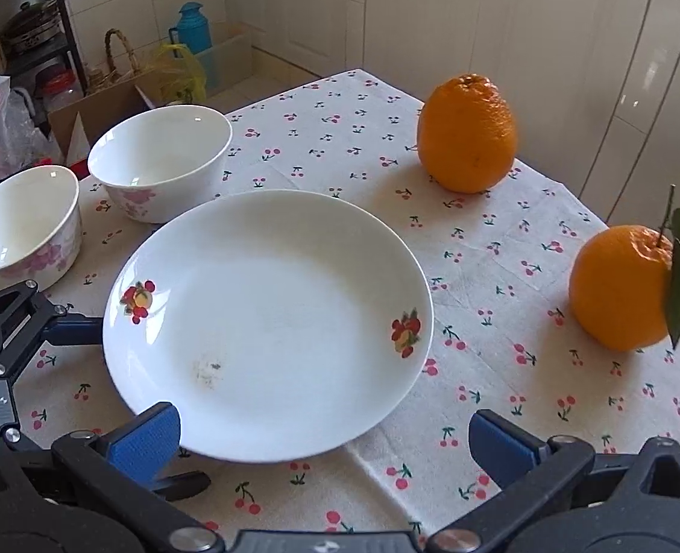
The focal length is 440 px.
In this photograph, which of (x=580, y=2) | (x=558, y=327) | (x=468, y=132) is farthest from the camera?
(x=580, y=2)

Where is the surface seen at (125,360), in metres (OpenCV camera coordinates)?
(-0.113, 0.043, 0.215)

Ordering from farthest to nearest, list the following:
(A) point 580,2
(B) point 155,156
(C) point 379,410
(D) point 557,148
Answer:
1. (D) point 557,148
2. (A) point 580,2
3. (B) point 155,156
4. (C) point 379,410

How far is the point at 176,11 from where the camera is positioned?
1.52 m

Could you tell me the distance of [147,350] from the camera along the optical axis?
0.769ft

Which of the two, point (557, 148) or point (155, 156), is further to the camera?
point (557, 148)

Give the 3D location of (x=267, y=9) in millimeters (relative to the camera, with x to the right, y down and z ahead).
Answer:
(-259, -1004, 1457)

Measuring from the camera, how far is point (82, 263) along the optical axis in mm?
296

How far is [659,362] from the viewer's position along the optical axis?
253mm

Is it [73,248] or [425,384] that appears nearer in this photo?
[425,384]

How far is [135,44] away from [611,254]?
1829mm

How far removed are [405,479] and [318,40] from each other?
145.2 cm

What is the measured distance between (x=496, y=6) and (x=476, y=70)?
0.18m

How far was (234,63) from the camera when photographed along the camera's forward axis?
1.59 metres

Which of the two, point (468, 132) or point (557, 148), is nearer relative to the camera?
point (468, 132)

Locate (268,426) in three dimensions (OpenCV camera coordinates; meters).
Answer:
(-0.036, 0.075, 0.216)

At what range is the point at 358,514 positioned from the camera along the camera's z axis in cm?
19.6

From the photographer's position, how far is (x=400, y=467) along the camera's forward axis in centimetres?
21.2

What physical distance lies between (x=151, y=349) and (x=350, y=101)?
32.1 cm

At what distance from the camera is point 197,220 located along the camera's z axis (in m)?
0.28

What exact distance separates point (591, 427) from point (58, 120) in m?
1.19

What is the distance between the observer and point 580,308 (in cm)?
25.9
